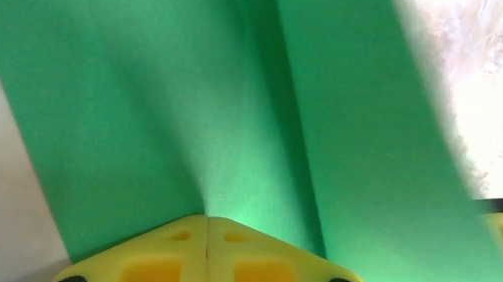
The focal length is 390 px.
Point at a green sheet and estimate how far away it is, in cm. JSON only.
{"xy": [185, 57], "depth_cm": 7.1}
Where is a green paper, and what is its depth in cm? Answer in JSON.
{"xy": [402, 224], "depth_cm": 8.2}
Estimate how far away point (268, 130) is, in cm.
9.1
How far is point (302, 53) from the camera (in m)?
0.084
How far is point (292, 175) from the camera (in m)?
0.102
